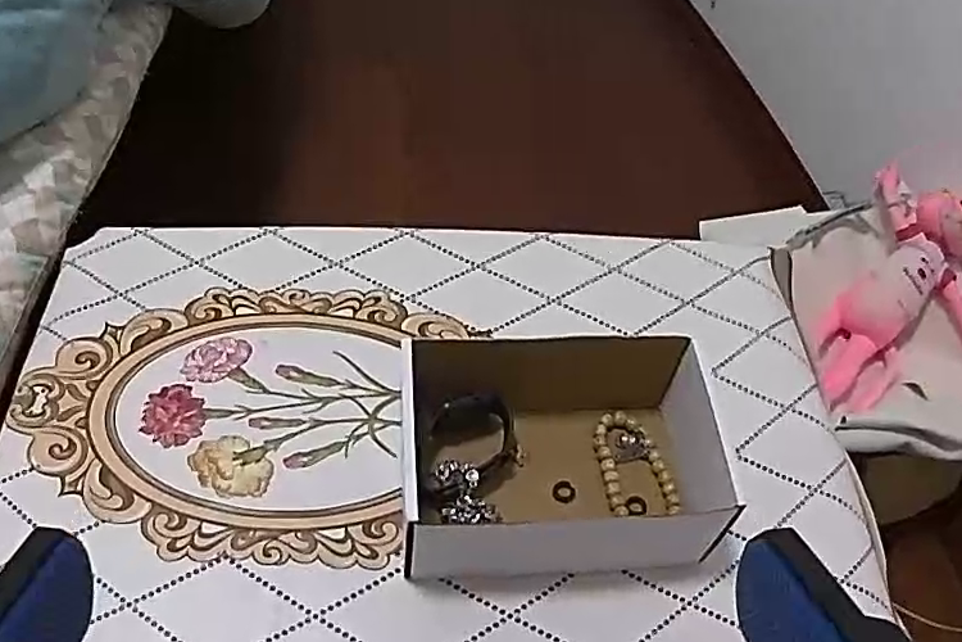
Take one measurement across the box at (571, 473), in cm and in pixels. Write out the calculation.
True size ≈ 13.5 cm
Edge pixels: (569, 338), (573, 572)
Apparent size = sqrt((573 - 569)^2 + (572 - 338)^2) = 234 px
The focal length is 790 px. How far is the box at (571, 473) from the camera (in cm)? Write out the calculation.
Distance = focal length * true size / apparent size = 790 * 13.5 / 234 = 45.6 cm
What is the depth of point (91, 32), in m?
0.687
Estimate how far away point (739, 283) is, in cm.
58.7
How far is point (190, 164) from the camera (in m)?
1.352
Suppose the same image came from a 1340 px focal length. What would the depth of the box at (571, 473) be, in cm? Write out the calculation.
Distance = focal length * true size / apparent size = 1340 * 13.5 / 234 = 77.3 cm
